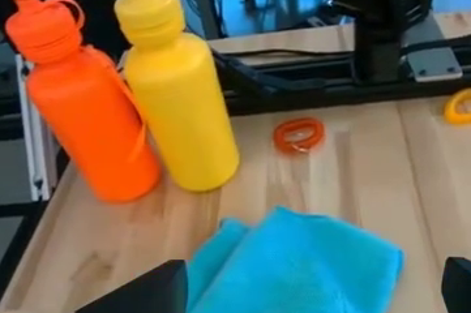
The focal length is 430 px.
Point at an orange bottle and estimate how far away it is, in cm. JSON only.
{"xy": [80, 94], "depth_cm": 33.4}
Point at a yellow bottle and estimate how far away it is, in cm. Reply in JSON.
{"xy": [170, 63], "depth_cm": 32.5}
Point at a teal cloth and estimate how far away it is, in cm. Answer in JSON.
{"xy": [294, 277], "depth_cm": 30.0}
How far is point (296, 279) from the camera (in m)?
0.297
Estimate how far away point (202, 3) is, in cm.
143.2
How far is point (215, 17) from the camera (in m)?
1.482
